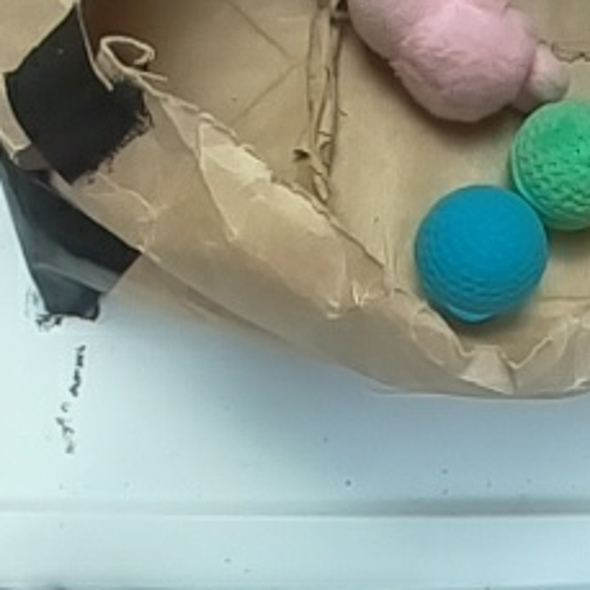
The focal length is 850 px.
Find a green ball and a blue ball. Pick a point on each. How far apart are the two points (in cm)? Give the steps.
Green ball: pixel (575, 168), depth ≈ 25.2 cm
Blue ball: pixel (477, 256), depth ≈ 25.4 cm
Gap in the image plane ≈ 3.9 cm
Depth gap = 25.4 − 25.2 = 0.2 cm
Total distance = √(gap in the image plane² + depth gap²) = √(3.9² + 0.2²) = 3.9 cm
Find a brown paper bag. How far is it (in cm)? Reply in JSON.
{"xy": [320, 287], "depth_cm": 16.8}
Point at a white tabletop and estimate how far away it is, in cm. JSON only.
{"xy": [395, 434], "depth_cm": 28.2}
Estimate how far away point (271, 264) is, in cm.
16.8
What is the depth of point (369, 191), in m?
0.287
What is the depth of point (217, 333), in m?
0.285
